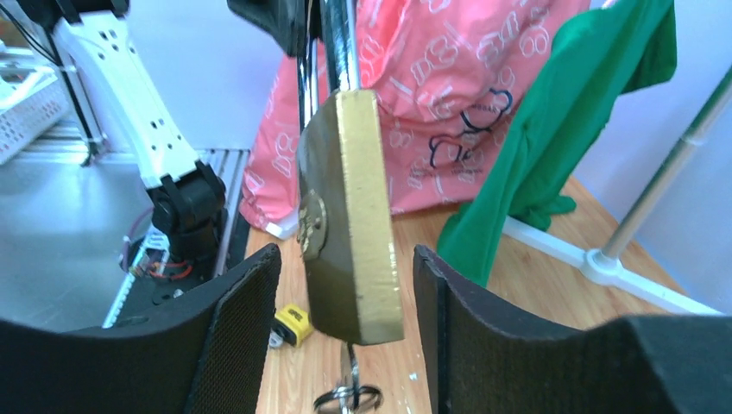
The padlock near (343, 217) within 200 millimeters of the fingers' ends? yes
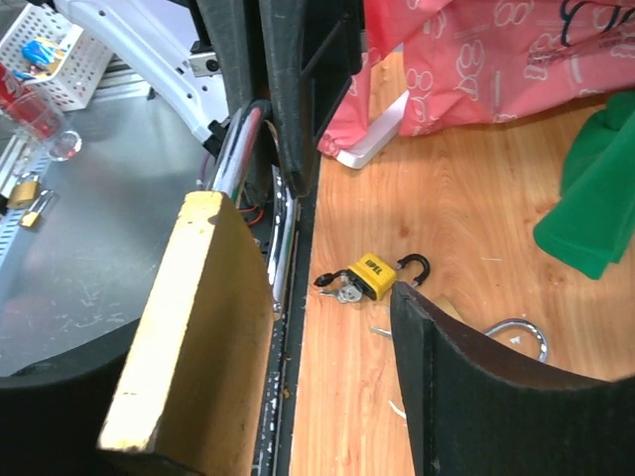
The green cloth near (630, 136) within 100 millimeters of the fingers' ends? no
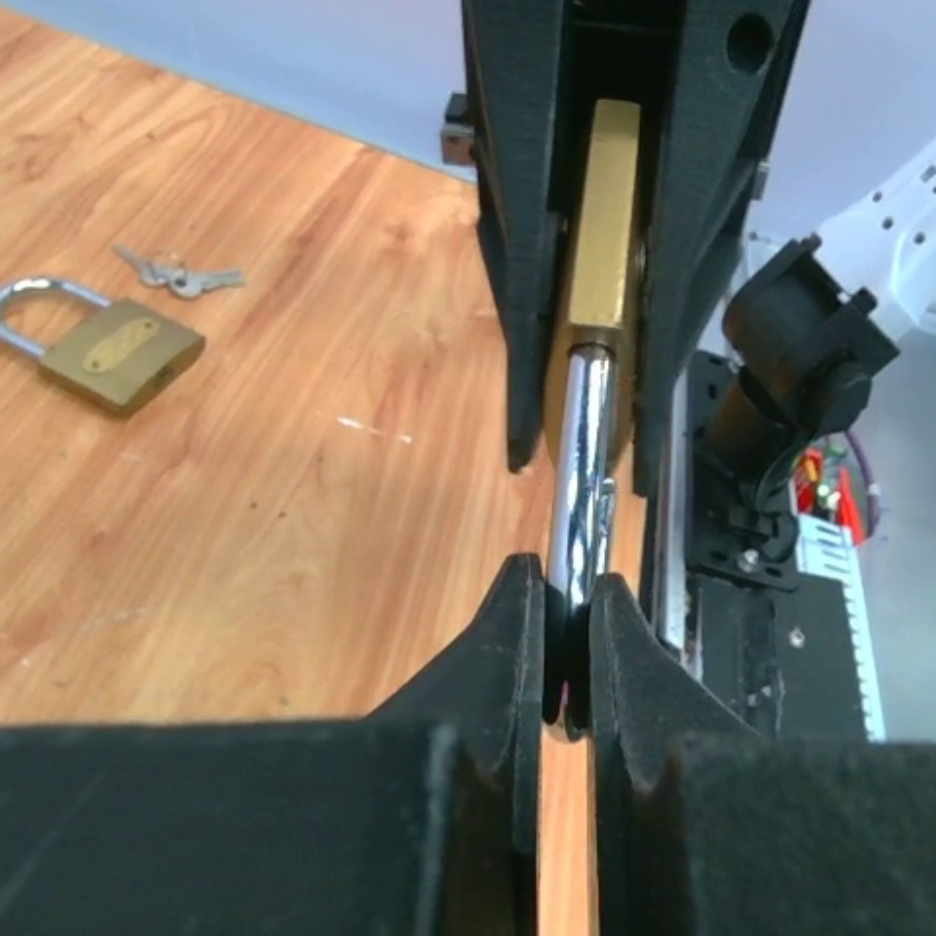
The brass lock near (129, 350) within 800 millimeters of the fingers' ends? yes
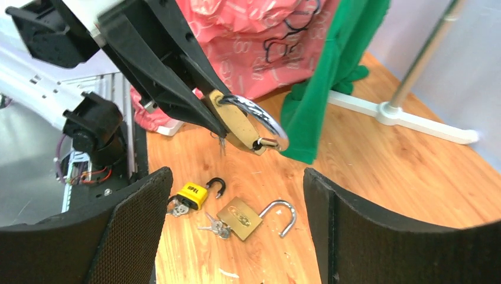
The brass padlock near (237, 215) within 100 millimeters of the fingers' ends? no
